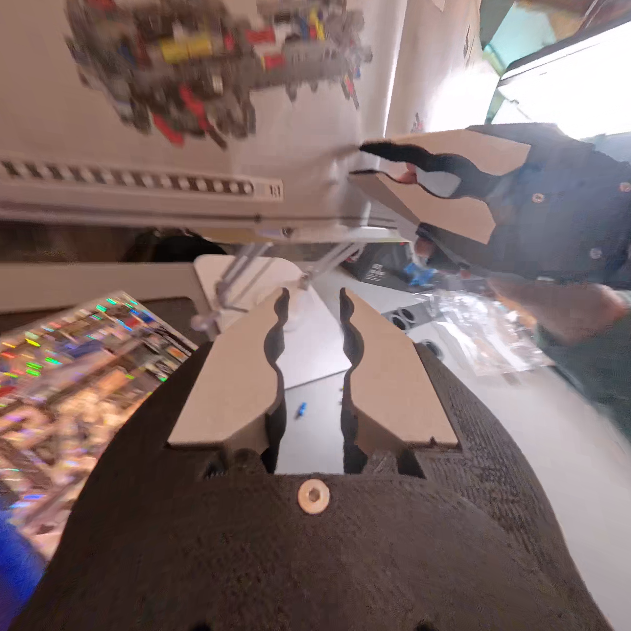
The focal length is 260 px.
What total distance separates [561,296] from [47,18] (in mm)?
298

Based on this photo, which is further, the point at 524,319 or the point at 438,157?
the point at 524,319

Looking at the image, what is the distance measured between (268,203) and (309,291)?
26.6 centimetres

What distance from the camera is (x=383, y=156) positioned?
0.605ft

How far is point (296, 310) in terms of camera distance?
1.212 ft

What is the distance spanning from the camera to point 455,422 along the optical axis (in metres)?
0.07

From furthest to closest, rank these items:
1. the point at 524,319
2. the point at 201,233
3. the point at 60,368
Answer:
the point at 524,319, the point at 60,368, the point at 201,233

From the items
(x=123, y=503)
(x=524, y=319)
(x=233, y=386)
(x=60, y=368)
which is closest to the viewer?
(x=123, y=503)

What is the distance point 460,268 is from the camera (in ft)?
0.58

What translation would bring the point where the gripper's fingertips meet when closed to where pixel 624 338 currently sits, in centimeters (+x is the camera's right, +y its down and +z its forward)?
(20.5, 3.0, 2.3)

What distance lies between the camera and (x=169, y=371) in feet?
0.81

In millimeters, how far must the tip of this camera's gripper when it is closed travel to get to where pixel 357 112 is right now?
125

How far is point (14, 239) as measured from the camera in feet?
3.63

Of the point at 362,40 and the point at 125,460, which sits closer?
the point at 125,460

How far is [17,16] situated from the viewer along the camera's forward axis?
92 millimetres

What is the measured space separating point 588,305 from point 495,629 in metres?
0.22

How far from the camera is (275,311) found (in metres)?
0.11

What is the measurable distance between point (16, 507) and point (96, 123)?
21.4cm

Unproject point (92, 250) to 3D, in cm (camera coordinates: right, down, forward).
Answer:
(-102.5, -30.0, 121.7)

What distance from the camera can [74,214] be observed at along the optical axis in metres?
0.12

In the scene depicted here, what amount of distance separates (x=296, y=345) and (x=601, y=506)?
487 mm

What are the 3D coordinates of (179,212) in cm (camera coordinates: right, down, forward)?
(-7.0, -5.3, 13.6)

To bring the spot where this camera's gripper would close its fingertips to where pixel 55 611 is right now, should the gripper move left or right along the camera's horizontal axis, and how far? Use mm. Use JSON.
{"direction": "left", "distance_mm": 40}

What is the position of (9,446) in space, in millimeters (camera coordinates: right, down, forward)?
(-197, 84, 170)

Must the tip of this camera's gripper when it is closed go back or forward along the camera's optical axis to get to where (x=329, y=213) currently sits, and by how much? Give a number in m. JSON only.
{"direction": "forward", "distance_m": 0.038}

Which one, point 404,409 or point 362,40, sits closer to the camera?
point 404,409

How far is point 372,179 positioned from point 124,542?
197mm
